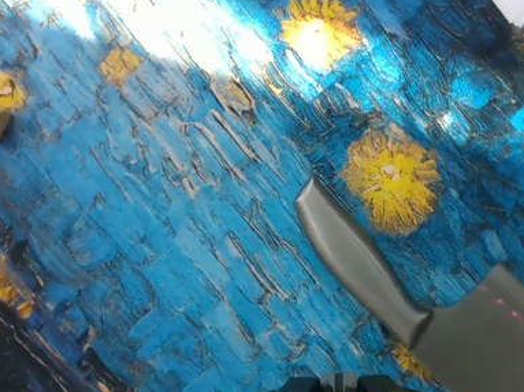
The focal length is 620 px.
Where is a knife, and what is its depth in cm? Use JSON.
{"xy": [498, 350], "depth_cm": 39.3}
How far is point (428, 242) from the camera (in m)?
0.40
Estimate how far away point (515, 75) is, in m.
0.39
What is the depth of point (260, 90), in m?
0.39
